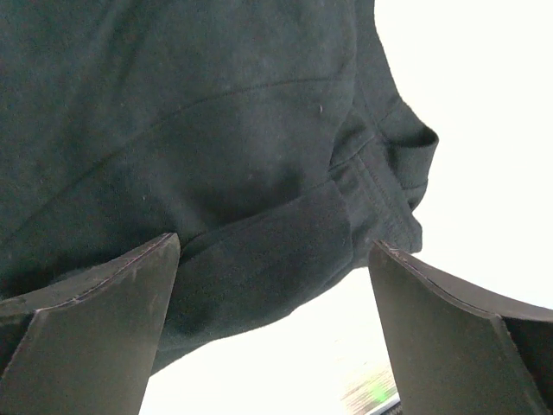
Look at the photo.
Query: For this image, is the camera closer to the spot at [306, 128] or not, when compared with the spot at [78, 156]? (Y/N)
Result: N
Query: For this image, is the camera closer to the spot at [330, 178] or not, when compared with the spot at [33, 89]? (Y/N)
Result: N
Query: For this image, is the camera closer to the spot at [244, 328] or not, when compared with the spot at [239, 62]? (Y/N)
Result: N
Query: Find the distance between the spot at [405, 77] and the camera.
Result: 19.2 centimetres
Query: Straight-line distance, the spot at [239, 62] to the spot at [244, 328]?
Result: 11.9 centimetres
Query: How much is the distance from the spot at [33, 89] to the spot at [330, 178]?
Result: 13.0 centimetres
